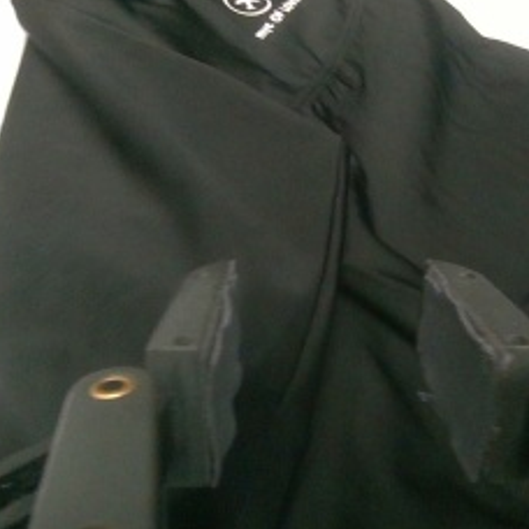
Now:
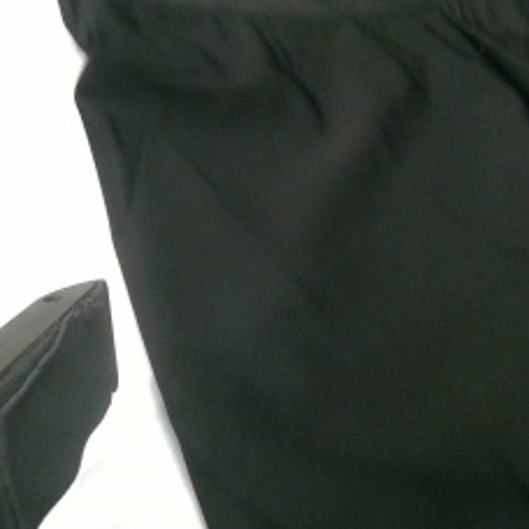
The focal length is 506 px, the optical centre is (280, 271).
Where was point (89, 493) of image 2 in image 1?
out of view
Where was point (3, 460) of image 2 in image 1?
on the gripper
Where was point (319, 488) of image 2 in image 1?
out of view
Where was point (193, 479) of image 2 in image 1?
out of view
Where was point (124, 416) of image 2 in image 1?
out of view
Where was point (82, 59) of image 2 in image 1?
out of view
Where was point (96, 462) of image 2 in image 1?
out of view
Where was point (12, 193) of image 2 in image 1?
out of view
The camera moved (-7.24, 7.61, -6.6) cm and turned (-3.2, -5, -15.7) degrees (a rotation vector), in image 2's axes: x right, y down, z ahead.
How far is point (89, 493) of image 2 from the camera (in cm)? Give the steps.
In image 1: out of view, so can't triangulate
Depth ≈ 11.6 cm
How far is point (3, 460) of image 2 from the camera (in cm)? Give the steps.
In image 1: it moves with the camera, so can't triangulate
Depth ≈ 6.0 cm
